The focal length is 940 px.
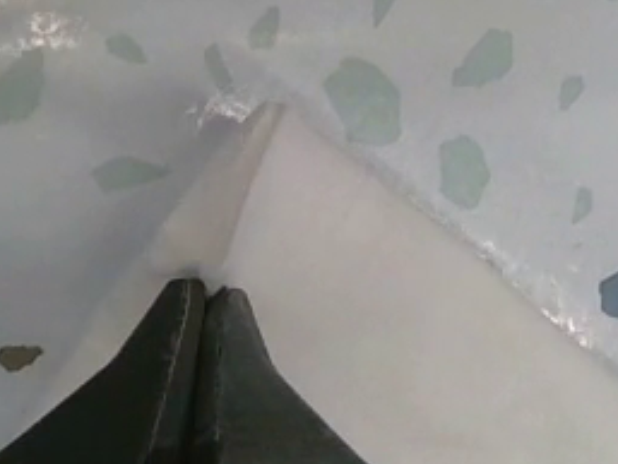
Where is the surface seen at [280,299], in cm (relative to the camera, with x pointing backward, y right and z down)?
(-19.6, -0.6, 1.4)

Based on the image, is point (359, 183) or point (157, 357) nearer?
point (157, 357)

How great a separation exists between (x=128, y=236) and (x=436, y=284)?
0.066 metres

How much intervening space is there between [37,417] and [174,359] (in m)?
0.088

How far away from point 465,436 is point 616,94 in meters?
0.083

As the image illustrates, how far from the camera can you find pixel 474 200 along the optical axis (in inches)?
8.09

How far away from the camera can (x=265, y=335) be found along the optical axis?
0.196 meters

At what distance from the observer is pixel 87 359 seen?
0.613 ft

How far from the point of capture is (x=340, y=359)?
0.200m

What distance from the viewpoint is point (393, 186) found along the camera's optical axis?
200 mm

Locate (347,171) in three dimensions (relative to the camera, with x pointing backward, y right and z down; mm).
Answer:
(-198, 8, -13)

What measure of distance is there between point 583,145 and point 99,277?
10.9 centimetres

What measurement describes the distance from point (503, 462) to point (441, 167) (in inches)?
2.57

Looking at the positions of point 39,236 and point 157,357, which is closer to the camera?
point 157,357

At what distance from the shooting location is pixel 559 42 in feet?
0.682

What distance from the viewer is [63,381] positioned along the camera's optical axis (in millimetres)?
186

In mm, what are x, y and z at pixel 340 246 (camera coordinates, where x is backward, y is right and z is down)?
(-198, 6, 3)

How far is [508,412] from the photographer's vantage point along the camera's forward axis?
0.687 feet

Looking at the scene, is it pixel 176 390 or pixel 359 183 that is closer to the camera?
pixel 176 390

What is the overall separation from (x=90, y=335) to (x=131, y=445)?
104 mm

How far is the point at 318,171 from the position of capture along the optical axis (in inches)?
7.72
